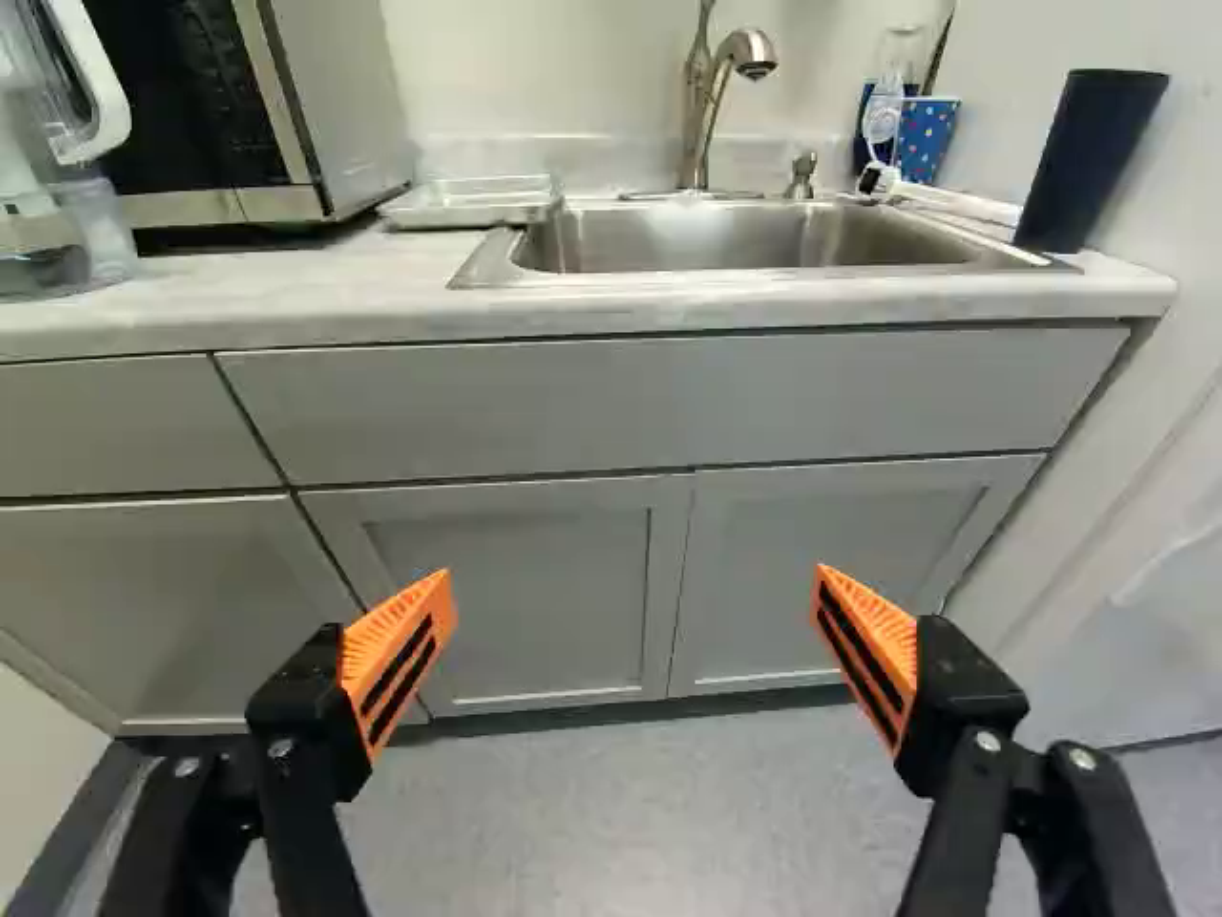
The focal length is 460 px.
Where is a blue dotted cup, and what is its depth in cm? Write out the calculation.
Location: (927, 123)
Opposite edges: (900, 133), (948, 143)
Size in the image = √((948 - 900)² + (143 - 133)²) = 49 px
True size ≈ 7.8 cm
Distance = focal length · true size / size in the image = 460 · 7.8 / 49 = 73.2 cm
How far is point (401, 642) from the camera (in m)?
0.142
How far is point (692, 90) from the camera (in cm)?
70.7
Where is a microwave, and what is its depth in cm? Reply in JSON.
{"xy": [270, 123], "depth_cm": 45.2}
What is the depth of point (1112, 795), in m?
0.090
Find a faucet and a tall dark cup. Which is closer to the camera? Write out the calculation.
Faucet: pixel (745, 52), depth ≈ 54.7 cm
Tall dark cup: pixel (1104, 109), depth ≈ 42.3 cm
Compare the depths: 42.3 < 54.7
Closer: tall dark cup
